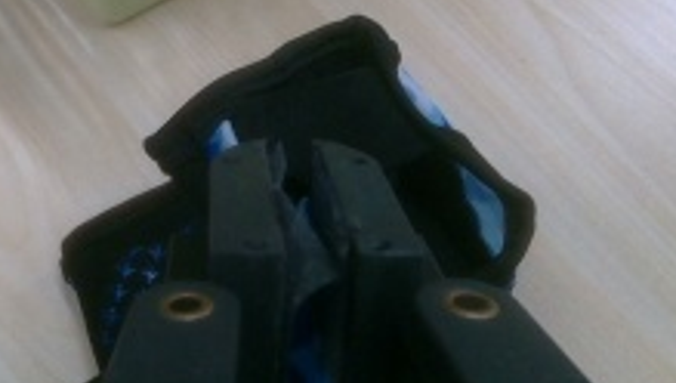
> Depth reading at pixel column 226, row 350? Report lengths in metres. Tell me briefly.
Approximately 0.063 m.
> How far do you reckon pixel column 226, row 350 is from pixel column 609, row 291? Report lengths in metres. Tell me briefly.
Roughly 0.174 m in a straight line.
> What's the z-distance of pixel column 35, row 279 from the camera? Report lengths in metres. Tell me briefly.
0.176 m or so.
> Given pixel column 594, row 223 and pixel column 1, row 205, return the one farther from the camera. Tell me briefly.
Pixel column 594, row 223 is the more distant one.
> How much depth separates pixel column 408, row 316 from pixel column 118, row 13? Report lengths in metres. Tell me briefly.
Roughly 0.137 m.
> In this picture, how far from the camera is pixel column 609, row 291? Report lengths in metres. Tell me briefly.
About 0.212 m from the camera.
